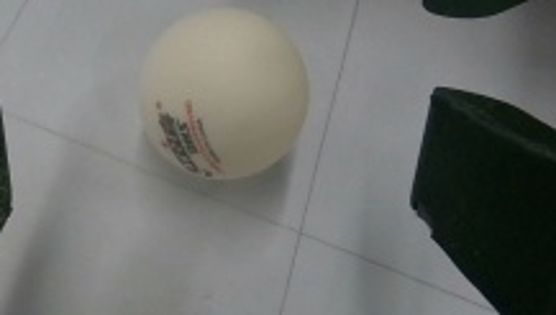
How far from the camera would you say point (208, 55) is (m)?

0.117 metres.

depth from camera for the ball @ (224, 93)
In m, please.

About 0.115 metres from the camera.

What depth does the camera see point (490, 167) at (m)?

Somewhere near 0.093 metres.

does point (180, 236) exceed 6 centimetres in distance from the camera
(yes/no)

Yes.

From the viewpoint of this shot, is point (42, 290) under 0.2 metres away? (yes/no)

Yes.

